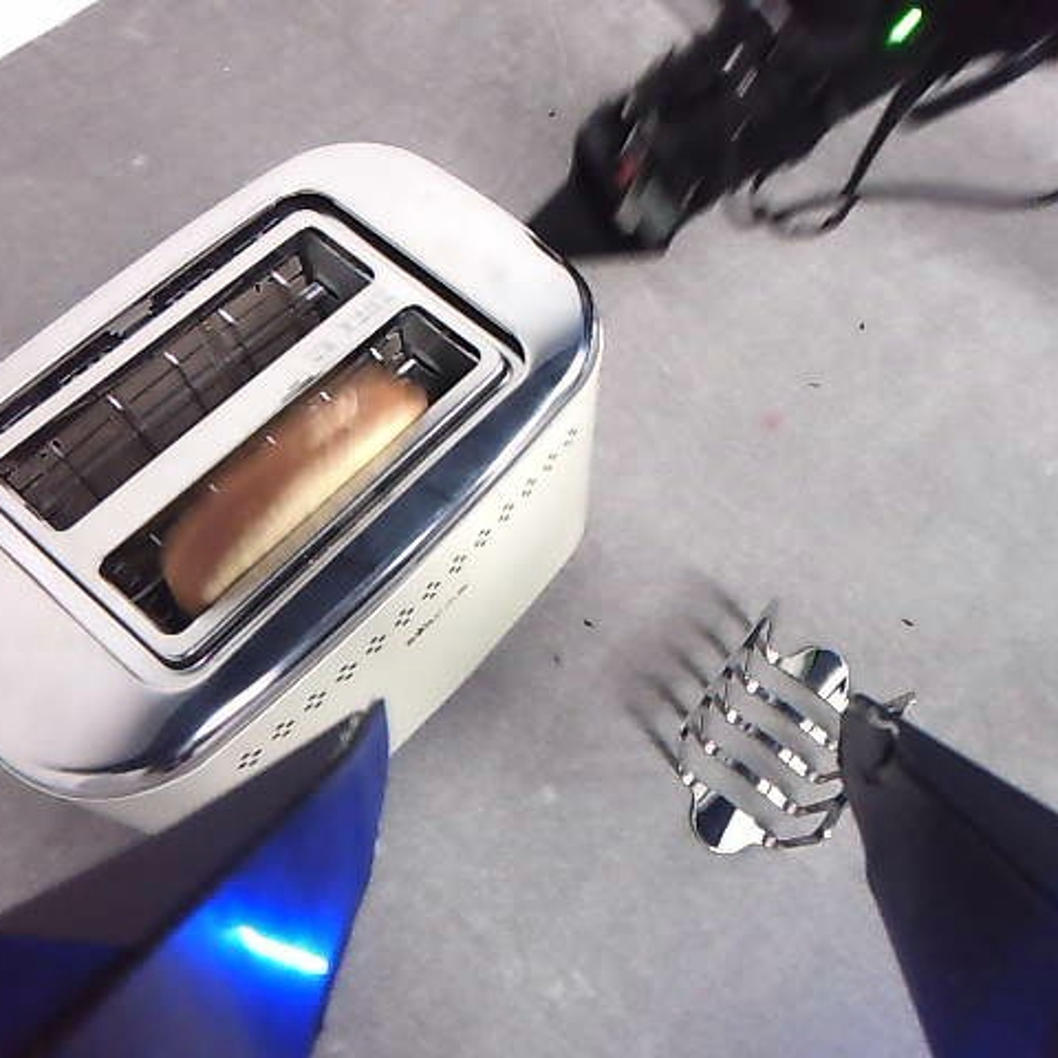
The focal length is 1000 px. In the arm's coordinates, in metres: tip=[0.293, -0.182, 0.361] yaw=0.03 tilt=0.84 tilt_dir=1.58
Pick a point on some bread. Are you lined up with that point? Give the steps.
Bread: at (261, 494)
Going straight down, the gripper lands at: (605, 962)
Gap right in the picture: about -0.111 m
Gap up in the picture: about 0.123 m
Picture right, in the arm's axes = (cos(yaw), sin(yaw)) = (cos(0.03), sin(0.03)) = (1.000, 0.030)
Picture up, in the arm's axes = (-sin(yaw), cos(yaw)) = (-0.030, 1.000)
Move = gap right * picture right + gap up * picture up = -0.111 * (1.000, 0.030) + 0.123 * (-0.030, 1.000) = (-0.115, 0.120) m
Goal = tip + move = (0.293, -0.182) + (-0.115, 0.120) = (0.178, -0.062) m
Distance to move = sqrt((-0.115)^2 + 0.120^2) = 0.166 m
Lined up (within 0.02 m)? 0.166 >= 0.02, so no
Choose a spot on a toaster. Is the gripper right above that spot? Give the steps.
Toaster: at (133, 684)
Going straight down, the gripper lands at: (605, 962)
Gap right in the picture: about -0.144 m
Gap up in the picture: about 0.064 m
Picture right, in the arm's axes = (cos(yaw), sin(yaw)) = (cos(0.03), sin(0.03)) = (1.000, 0.030)
Picture up, in the arm's axes = (-sin(yaw), cos(yaw)) = (-0.030, 1.000)
Move = gap right * picture right + gap up * picture up = -0.144 * (1.000, 0.030) + 0.064 * (-0.030, 1.000) = (-0.146, 0.060) m
Goal = tip + move = (0.293, -0.182) + (-0.146, 0.060) = (0.147, -0.122) m
Distance to move = sqrt((-0.146)^2 + 0.060^2) = 0.158 m
Lined up (within 0.02 m)? 0.158 >= 0.02, so no
